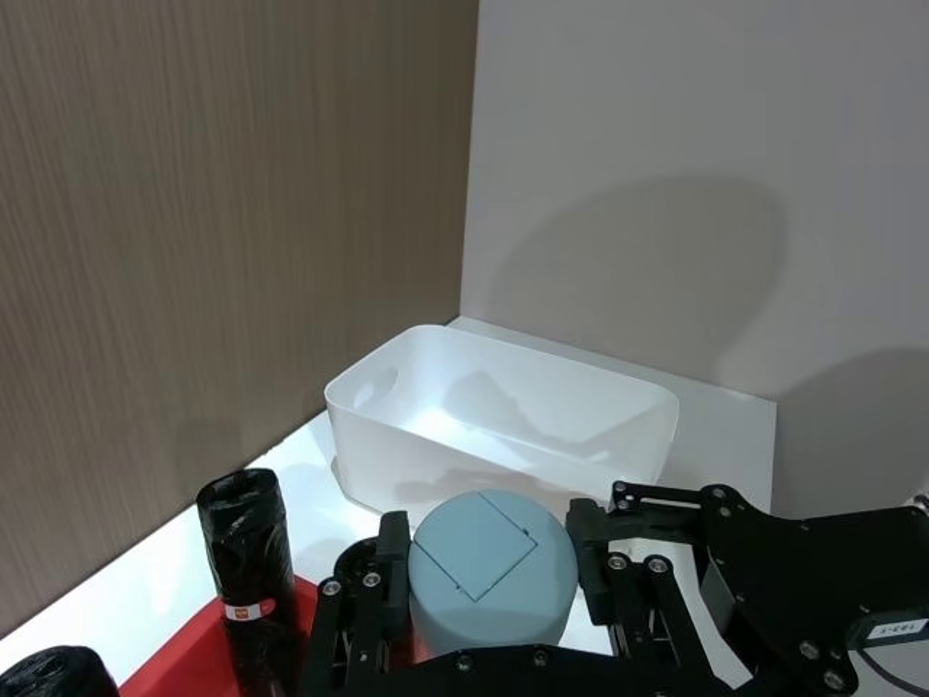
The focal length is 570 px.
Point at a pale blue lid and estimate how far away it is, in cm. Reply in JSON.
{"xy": [491, 569], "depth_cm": 16.5}
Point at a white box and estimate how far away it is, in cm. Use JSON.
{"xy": [494, 421], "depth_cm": 65.9}
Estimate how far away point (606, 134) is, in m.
0.74
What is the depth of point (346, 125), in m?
0.60
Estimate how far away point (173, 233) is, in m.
0.45
